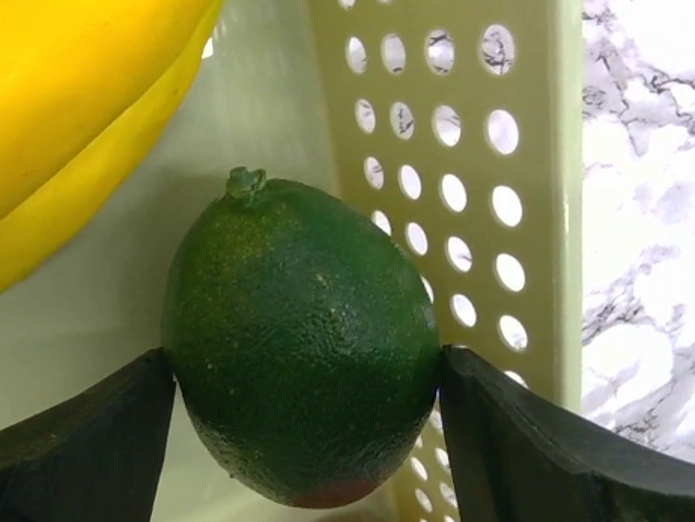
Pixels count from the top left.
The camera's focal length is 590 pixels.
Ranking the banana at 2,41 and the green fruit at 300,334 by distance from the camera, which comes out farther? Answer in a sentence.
Depth comparison of the banana at 2,41 and the green fruit at 300,334: the farther is the green fruit.
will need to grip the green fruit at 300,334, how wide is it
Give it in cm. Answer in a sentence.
A gripper closing on the green fruit at 300,334 needs an opening of about 6.6 cm.
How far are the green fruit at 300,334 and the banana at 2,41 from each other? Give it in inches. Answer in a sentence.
As the crow flies, the green fruit at 300,334 to the banana at 2,41 is 2.6 in.
